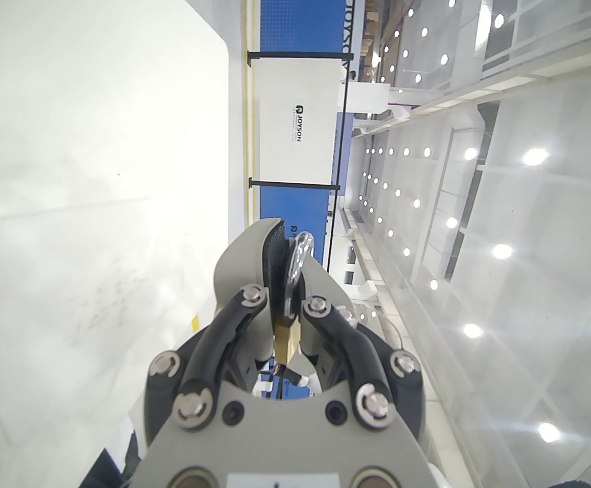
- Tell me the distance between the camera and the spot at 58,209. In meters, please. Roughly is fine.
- 0.2 meters.
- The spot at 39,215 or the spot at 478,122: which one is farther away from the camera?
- The spot at 478,122.
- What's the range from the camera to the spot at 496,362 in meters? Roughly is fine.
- 6.6 meters.
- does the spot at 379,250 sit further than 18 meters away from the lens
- No.
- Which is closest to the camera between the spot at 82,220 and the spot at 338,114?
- The spot at 82,220.
